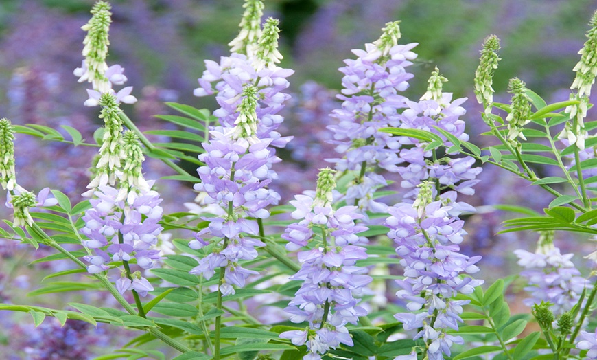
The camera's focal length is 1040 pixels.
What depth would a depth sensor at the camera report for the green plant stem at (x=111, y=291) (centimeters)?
70.0
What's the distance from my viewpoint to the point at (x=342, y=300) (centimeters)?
66.8
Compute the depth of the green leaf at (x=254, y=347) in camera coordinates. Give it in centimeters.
68.3
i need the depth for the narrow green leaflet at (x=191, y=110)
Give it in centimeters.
87.8
